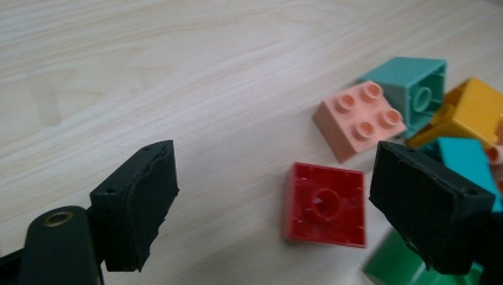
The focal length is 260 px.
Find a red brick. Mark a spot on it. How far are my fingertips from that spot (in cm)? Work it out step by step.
Where the fingertips would meet: at (273, 159), depth ≈ 11.4 cm
Red brick: at (325, 202), depth ≈ 11.5 cm
Forward = object depth - fingertip depth = 11.5 - 11.4 = 0.1 cm
Right of the fingertips ≈ 2.4 cm
Down from the fingertips ≈ 1.9 cm
Distance = sqrt(forward^2 + right^2 + down^2) = sqrt(0.1^2 + 2.4^2 + 1.9^2) = 3.1 cm
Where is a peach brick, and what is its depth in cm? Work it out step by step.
Location: (358, 119)
Opposite edges: (324, 135), (387, 102)
Apparent size = sqrt((387 - 324)^2 + (135 - 102)^2) = 71 px
True size ≈ 3.5 cm
Distance from the camera = focal length * true size / apparent size = 260 * 3.5 / 71 = 12.8 cm
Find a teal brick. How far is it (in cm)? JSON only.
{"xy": [416, 89], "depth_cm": 13.2}
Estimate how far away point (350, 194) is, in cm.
11.6
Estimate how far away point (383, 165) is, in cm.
8.6
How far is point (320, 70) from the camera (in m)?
0.160
